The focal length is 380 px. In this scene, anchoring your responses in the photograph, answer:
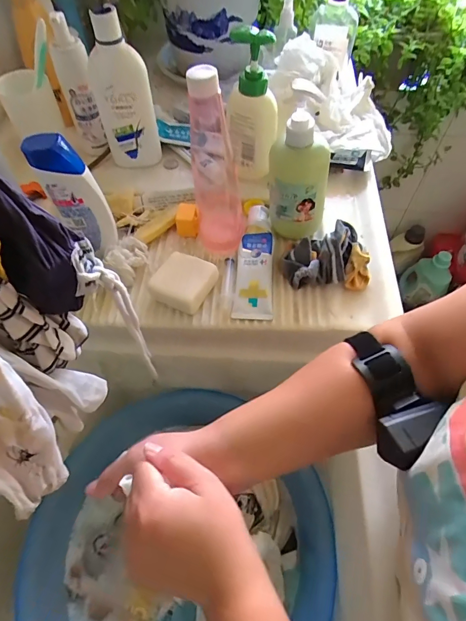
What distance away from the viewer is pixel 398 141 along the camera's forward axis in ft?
3.978

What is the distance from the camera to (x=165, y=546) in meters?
0.236

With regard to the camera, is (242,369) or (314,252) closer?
(314,252)

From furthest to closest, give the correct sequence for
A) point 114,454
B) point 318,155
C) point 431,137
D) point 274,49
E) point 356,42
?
1. point 431,137
2. point 356,42
3. point 274,49
4. point 114,454
5. point 318,155

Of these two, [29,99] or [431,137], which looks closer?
[29,99]

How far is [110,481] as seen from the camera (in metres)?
0.306

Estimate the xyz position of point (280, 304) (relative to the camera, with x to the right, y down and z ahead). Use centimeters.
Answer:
(5.7, -0.8, 45.5)

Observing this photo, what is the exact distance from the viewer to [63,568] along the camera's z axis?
488 mm

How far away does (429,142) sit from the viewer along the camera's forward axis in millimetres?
1195

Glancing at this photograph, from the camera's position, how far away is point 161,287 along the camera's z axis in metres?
0.448

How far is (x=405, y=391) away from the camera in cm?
29.2

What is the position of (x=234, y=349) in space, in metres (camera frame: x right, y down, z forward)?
(0.002, 0.049, 0.474)

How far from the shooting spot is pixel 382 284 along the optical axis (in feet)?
1.507

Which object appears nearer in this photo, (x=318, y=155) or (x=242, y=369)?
(x=318, y=155)

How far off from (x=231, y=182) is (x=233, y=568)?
0.406 meters

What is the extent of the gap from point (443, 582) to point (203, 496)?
0.484 feet

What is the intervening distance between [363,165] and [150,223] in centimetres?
32.3

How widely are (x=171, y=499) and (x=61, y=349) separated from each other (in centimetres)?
13.0

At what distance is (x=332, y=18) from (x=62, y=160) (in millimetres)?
522

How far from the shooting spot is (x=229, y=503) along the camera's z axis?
26.2 cm

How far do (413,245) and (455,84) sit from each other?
628 millimetres

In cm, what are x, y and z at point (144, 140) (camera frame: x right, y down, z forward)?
(-12.9, -24.8, 54.9)

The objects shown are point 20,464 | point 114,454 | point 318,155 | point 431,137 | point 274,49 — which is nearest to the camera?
point 20,464
